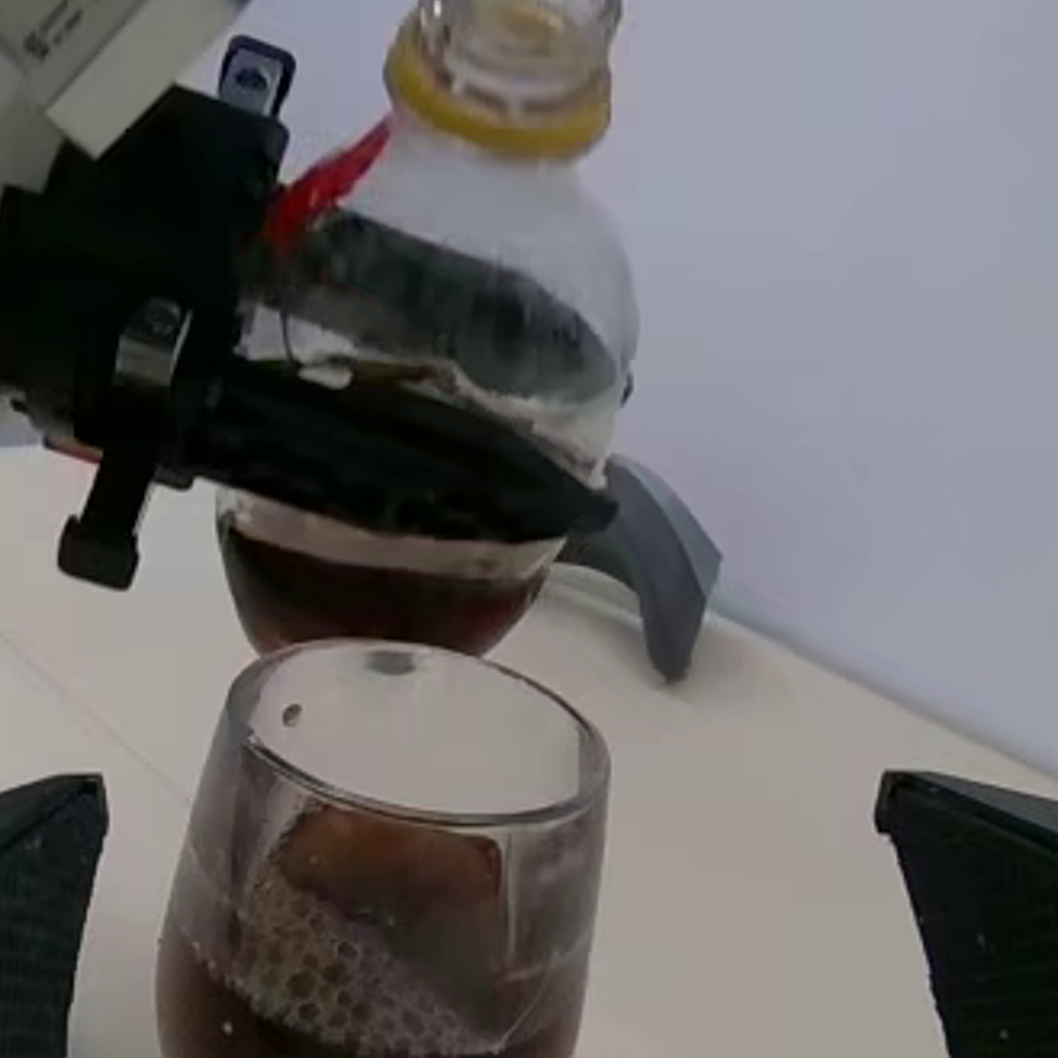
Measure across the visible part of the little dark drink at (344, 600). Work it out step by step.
True size ~ 5.2 cm
Edge pixels: (229, 582), (509, 628)
Size in the image = sqrt((509 - 229)**2 + (628 - 582)**2) = 284 px
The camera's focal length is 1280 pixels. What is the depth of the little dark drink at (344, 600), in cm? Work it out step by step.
Depth = focal length * true size / size in the image = 1280 * 5.2 / 284 = 23.4 cm
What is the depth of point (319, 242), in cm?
19.4
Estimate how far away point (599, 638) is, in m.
0.66
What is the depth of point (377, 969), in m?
0.17
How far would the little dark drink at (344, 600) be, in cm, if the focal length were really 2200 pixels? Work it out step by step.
Depth = focal length * true size / size in the image = 2200 * 5.2 / 284 = 40.3 cm
